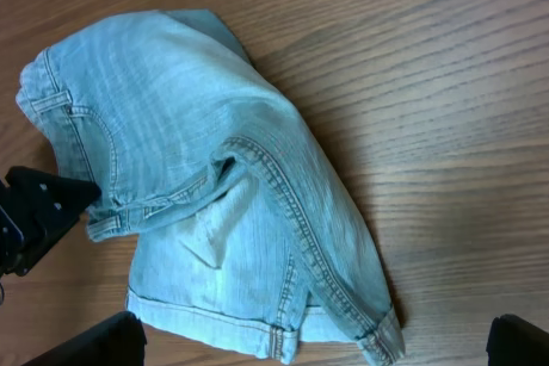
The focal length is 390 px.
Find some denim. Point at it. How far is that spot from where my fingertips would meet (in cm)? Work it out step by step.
Where the fingertips would meet: pixel (314, 334), depth ≈ 9.5 cm
Denim: pixel (168, 126), depth ≈ 33.5 cm
Forward = object depth - fingertip depth = 33.5 - 9.5 = 24.0 cm
Right of the fingertips ≈ -12.7 cm
Down from the fingertips ≈ -9.2 cm
Straight-line distance = √(forward² + right² + down²) = √(24.0² + (-12.7)² + (-9.2)²) = 28.7 cm
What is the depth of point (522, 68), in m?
0.278
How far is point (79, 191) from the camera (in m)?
0.362
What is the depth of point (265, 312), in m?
0.357
